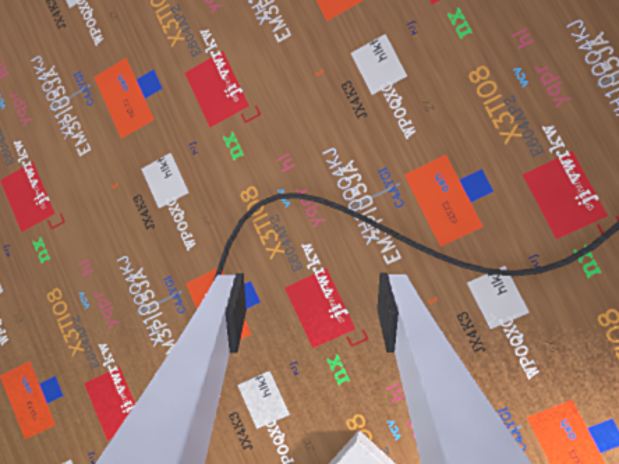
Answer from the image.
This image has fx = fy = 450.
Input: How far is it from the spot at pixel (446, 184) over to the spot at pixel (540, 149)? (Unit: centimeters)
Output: 8cm
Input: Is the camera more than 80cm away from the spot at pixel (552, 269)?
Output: no
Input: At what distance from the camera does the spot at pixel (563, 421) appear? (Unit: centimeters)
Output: 37cm
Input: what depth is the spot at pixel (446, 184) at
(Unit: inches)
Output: 15in
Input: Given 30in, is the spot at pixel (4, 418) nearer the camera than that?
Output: yes
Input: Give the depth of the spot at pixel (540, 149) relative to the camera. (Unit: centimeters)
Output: 38cm
